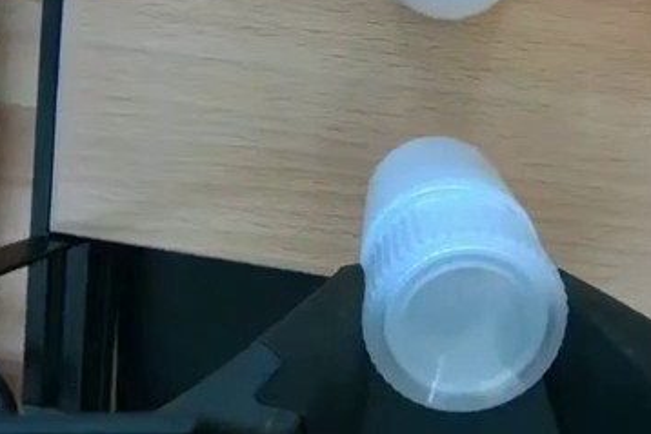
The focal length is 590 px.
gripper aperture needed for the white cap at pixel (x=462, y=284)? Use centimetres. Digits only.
2.9

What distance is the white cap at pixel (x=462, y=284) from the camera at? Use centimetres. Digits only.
8.8

